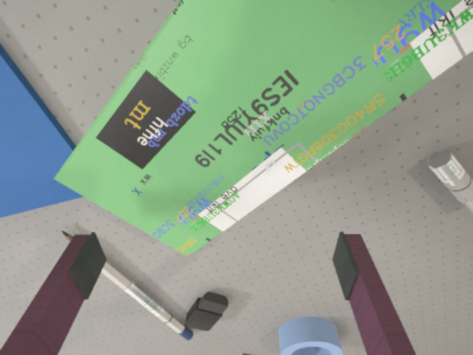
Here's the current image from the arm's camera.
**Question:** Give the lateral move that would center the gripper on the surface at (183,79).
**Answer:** Left 1.0 centimetres.

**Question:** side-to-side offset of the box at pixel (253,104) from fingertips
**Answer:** Right 1.1 centimetres.

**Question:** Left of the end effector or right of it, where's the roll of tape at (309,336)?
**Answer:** Right.

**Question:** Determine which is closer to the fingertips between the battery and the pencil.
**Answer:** The battery.

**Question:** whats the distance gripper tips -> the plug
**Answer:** Approximately 14.3 centimetres.

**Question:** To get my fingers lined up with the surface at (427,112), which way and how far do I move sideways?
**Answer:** Right 8.9 centimetres.

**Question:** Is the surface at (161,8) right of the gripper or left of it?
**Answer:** Left.

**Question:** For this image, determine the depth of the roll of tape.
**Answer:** Approximately 21.8 centimetres.

